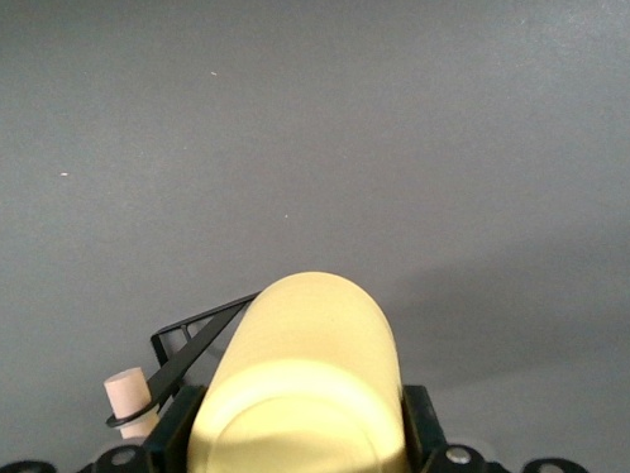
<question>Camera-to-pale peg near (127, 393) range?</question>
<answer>roughly 17.8 centimetres</answer>
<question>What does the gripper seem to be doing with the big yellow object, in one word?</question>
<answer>Grasping</answer>
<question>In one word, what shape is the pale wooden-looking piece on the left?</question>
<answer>Cylinder</answer>
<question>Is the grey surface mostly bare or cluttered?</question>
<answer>The grey surface is mostly bare, with just a few tiny white specks.</answer>
